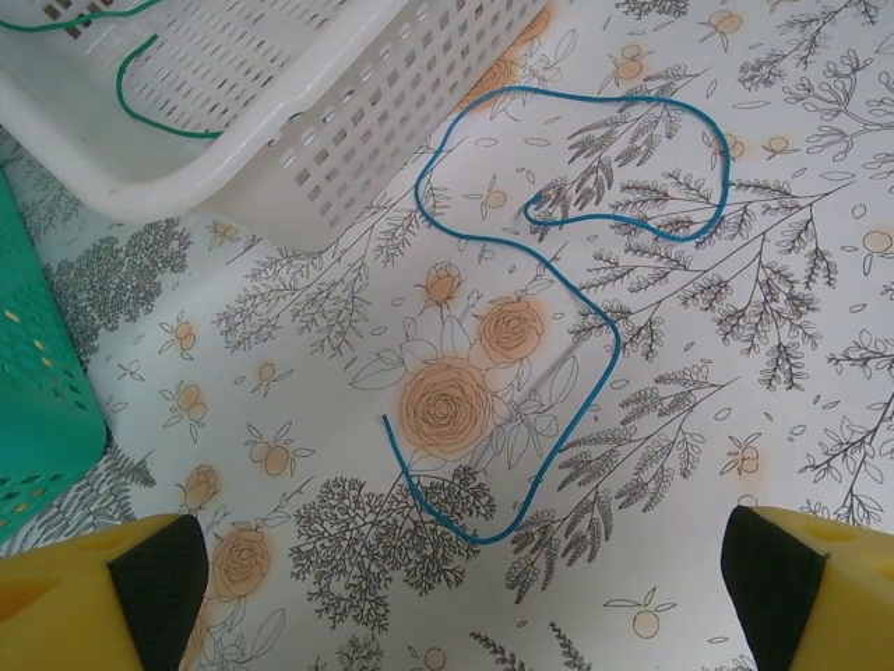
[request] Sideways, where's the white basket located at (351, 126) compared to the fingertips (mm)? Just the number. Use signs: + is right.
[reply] -40
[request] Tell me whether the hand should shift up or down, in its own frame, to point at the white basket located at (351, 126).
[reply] up
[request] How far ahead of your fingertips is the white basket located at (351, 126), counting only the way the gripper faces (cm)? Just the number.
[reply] 15
